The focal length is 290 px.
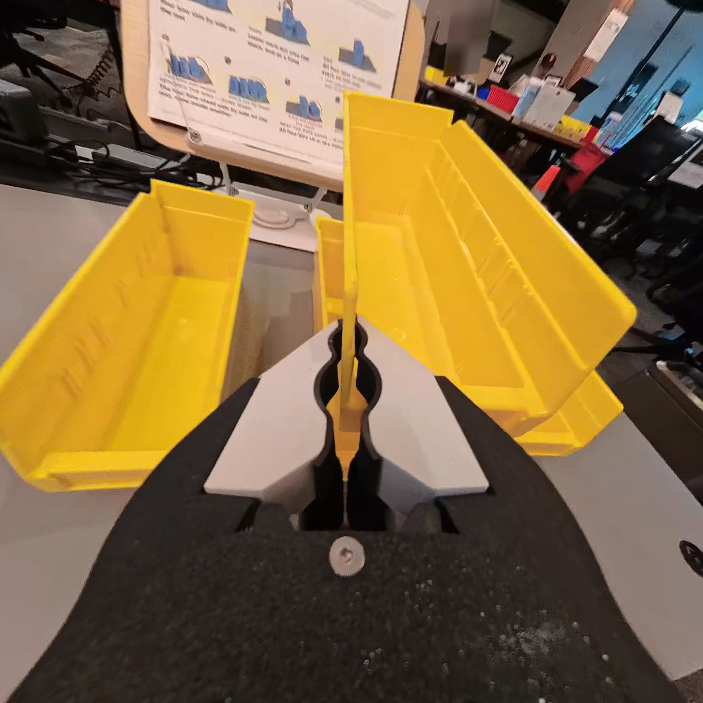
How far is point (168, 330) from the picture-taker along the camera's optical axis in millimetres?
318

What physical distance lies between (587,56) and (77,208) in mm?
6413

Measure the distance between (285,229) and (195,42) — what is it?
23.7 centimetres

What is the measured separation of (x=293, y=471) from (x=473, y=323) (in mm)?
170

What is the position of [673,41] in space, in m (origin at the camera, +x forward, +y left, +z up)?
(4.699, -5.130, 4.938)

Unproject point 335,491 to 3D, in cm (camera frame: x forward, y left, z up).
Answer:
(25.2, 1.4, -12.0)

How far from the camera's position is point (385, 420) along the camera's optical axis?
0.266ft

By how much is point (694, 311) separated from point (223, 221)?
2107 millimetres

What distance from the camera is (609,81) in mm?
4765

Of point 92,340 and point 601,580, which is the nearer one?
point 601,580

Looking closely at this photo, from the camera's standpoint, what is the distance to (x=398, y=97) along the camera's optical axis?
0.401m

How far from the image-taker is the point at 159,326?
318 millimetres

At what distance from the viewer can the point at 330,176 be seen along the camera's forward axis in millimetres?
391

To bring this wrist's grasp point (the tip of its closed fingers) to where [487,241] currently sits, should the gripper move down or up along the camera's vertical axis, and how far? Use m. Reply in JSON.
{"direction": "up", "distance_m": 0.061}

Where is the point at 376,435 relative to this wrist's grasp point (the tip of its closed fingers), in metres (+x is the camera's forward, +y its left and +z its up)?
(-0.076, -0.006, -0.036)

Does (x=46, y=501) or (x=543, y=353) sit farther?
(x=46, y=501)

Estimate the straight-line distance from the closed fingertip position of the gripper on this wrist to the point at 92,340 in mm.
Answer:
199

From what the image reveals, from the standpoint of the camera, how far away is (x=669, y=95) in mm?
2735

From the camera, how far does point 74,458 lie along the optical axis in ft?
0.584

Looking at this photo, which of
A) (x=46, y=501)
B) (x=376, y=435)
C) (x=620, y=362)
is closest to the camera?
(x=376, y=435)

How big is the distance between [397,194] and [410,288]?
0.443 ft

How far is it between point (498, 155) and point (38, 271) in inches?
201.57

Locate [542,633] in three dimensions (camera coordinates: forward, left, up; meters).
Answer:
(0.042, -0.027, -0.040)

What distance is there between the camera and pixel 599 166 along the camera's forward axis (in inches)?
79.47

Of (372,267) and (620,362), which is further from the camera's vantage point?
(620,362)

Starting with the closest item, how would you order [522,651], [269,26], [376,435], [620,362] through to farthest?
[522,651] < [376,435] < [269,26] < [620,362]

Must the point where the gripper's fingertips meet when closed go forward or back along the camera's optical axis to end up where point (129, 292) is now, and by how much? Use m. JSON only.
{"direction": "forward", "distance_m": 0.113}
